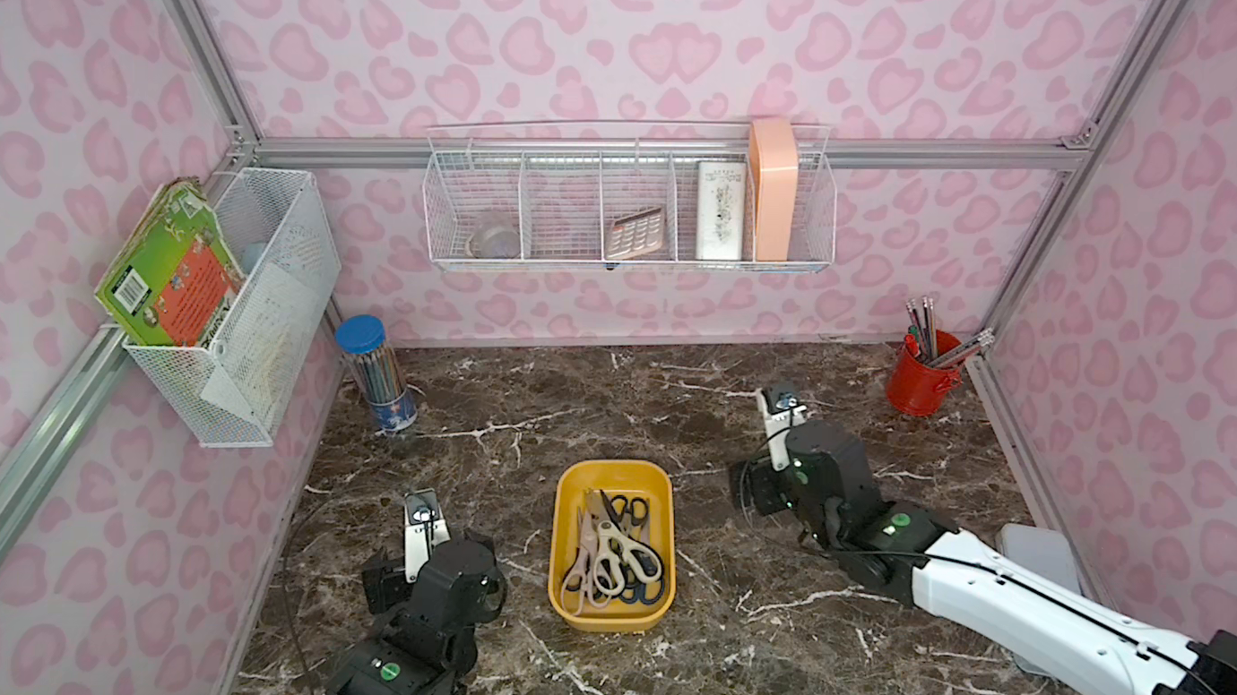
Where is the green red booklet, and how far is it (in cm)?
(172, 275), 73.1 cm
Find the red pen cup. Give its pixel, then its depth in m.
(925, 385), 1.085 m
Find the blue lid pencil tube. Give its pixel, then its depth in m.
(393, 406), 1.081 m
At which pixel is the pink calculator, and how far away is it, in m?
(635, 234), 0.960 m
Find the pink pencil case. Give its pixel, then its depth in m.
(774, 141), 0.836 m
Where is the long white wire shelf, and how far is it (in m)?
(557, 197), 1.021 m
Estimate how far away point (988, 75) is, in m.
0.910
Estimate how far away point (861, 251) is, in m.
1.128
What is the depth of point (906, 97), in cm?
93.5
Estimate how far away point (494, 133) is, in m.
0.967
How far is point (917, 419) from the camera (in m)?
1.127
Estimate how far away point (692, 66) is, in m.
0.904
